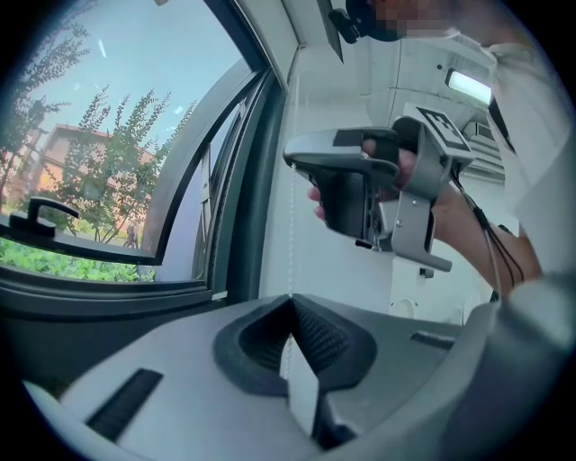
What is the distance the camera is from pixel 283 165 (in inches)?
11.55

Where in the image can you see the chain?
(292, 181)

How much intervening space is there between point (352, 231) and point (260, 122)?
35.1 centimetres

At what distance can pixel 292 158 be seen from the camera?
0.417ft

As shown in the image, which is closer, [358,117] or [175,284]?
[175,284]

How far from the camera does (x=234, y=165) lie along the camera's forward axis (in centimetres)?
22.4

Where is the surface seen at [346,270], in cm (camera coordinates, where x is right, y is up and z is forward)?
(9.2, -6.7, 20.4)

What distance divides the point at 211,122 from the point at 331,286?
1.692 feet

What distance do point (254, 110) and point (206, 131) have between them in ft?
0.50

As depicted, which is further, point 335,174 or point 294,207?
point 294,207

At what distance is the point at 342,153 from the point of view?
3.99 inches

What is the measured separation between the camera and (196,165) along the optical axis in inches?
12.08

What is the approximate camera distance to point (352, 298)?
0.626 ft

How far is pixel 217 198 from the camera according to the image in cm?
21.7

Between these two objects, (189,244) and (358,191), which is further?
(189,244)

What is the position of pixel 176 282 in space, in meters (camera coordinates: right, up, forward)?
(-0.156, -0.074, 0.149)

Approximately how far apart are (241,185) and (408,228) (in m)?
0.28

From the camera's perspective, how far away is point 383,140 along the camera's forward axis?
0.306 ft
